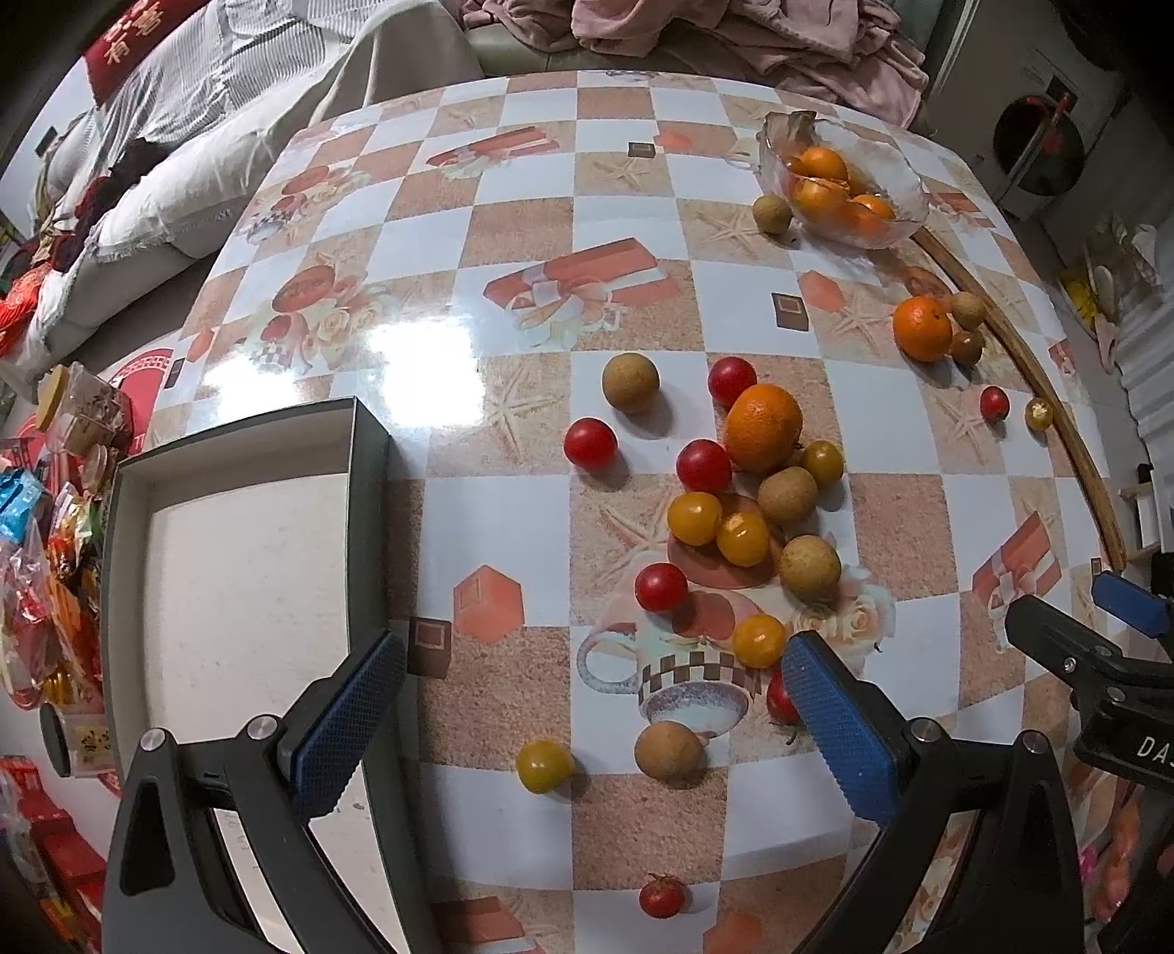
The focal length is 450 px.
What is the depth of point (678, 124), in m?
0.273
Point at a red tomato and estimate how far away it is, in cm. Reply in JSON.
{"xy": [703, 461], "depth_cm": 17.7}
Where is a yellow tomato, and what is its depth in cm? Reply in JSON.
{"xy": [695, 514], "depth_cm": 17.3}
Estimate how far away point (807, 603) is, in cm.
17.8
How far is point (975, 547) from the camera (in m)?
0.180
